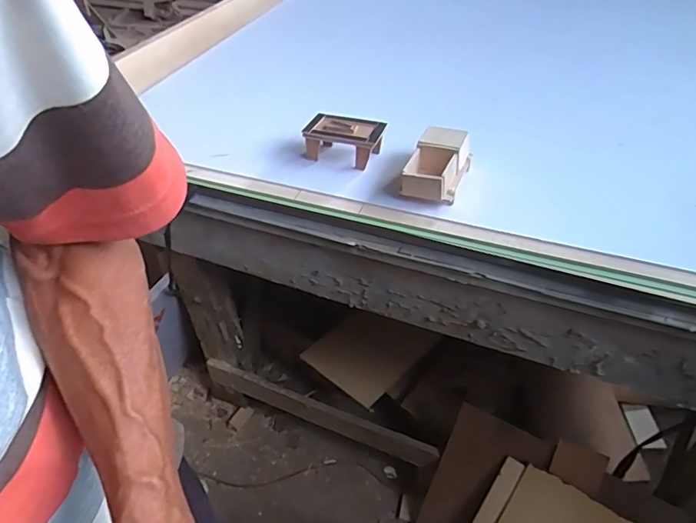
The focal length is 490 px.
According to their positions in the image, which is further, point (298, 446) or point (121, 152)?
point (298, 446)

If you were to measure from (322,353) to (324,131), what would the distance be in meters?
0.630

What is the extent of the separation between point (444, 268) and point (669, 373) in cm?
30.7

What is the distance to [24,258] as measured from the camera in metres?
0.300

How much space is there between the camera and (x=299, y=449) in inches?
46.89

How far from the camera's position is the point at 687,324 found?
1.809ft

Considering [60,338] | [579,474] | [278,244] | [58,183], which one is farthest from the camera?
[579,474]

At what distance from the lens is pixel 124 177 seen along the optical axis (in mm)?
253

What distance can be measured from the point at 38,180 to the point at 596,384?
4.207 feet

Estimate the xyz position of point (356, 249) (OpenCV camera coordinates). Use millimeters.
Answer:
(12, -16, 671)

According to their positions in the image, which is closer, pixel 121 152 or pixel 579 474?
pixel 121 152

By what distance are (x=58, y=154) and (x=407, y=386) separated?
106.0 cm

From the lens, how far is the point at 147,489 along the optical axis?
274mm

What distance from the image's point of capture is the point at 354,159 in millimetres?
740

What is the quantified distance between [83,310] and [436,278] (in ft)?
1.527

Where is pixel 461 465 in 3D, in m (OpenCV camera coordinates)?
(0.224, 0.402, 0.965)

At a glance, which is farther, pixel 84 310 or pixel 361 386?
pixel 361 386

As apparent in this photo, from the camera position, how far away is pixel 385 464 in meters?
1.143

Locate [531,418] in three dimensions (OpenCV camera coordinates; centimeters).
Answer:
(43.0, 36.7, 114.9)

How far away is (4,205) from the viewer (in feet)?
0.787

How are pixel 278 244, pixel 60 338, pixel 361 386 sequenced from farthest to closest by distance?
pixel 361 386 → pixel 278 244 → pixel 60 338

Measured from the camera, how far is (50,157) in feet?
0.776

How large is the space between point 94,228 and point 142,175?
0.051 m
